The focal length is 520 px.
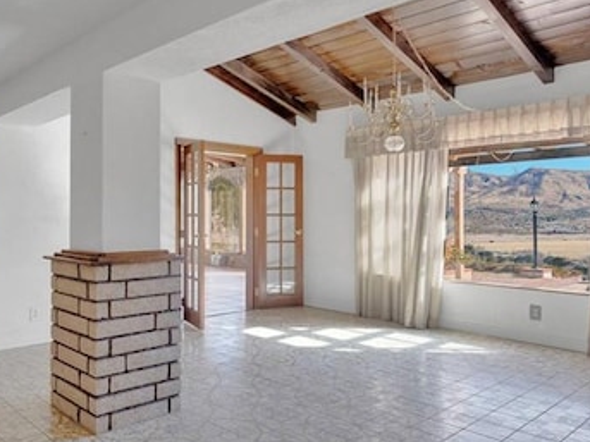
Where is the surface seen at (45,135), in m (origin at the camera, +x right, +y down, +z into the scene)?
(-2.34, -0.81, 4.51)

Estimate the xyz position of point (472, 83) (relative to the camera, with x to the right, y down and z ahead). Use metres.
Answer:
(1.68, -1.37, 5.51)

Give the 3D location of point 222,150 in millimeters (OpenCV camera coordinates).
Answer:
(-887, -846, 6128)

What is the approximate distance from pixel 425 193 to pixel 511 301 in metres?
1.28

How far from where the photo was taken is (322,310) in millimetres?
6561

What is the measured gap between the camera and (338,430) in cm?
290

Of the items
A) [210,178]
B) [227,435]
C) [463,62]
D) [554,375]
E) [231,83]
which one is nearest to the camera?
[227,435]

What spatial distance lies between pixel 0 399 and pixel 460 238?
475 centimetres

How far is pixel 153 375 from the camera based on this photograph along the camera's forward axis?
289 centimetres

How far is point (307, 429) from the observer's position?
2.89 m

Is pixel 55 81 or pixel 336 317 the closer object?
pixel 55 81

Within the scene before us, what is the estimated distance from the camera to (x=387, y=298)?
236 inches

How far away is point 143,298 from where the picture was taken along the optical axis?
2.83m

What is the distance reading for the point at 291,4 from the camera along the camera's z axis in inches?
82.3

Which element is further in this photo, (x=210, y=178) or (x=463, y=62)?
(x=210, y=178)

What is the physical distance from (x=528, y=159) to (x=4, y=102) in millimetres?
4826

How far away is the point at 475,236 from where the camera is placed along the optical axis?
600 centimetres

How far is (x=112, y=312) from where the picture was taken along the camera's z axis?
2676mm

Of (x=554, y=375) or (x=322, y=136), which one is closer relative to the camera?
(x=554, y=375)

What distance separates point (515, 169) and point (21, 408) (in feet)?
16.1

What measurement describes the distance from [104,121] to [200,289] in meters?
2.90

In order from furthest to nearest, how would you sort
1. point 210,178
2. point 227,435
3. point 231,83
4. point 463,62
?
point 210,178, point 231,83, point 463,62, point 227,435

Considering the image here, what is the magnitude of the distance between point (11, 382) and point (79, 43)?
2.35 meters
